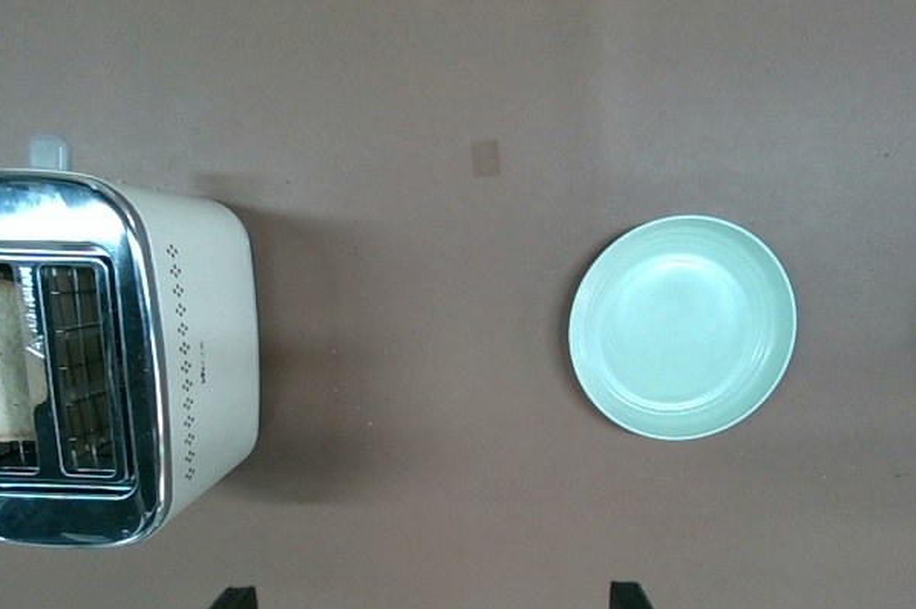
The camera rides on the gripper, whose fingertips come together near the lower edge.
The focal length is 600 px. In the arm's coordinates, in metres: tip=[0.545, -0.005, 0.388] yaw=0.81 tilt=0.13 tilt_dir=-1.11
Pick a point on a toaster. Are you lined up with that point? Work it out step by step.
Toaster: at (196, 369)
Where the gripper would land: (482, 352)
Error right in the picture ≈ -0.201 m
Error up in the picture ≈ 0.014 m (measured parallel to the ground, though from here the point appears below the landing spot)
Picture right, in the arm's axes = (cos(yaw), sin(yaw)) = (cos(0.81), sin(0.81)) = (0.689, 0.724)
Picture up, in the arm's axes = (-sin(yaw), cos(yaw)) = (-0.724, 0.689)
Move = error right × picture right + error up × picture up = -0.201 × (0.689, 0.724) + 0.014 × (-0.724, 0.689) = (-0.149, -0.136) m
Target = tip + move = (0.545, -0.005) + (-0.149, -0.136) = (0.396, -0.141) m
Length of the move = √((-0.149)² + (-0.136)²) = 0.202 m
Lined up (within 0.02 m)? 0.202 ≥ 0.02, so no
